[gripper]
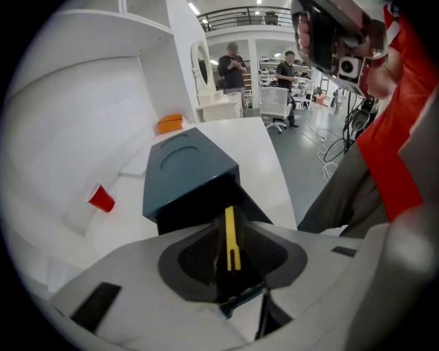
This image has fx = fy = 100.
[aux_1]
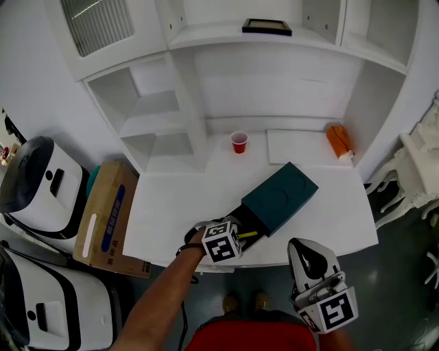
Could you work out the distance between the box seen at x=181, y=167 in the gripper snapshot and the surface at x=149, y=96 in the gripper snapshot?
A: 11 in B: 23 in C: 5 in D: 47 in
B
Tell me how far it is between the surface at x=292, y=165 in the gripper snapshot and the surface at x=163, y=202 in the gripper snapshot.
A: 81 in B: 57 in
B
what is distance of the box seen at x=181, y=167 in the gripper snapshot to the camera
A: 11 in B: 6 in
B
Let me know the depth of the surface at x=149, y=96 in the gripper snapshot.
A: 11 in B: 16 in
B
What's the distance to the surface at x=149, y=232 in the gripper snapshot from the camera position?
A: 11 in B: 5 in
B
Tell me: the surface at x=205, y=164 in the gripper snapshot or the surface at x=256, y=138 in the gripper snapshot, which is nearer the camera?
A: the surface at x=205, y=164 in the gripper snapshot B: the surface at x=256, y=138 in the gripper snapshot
A
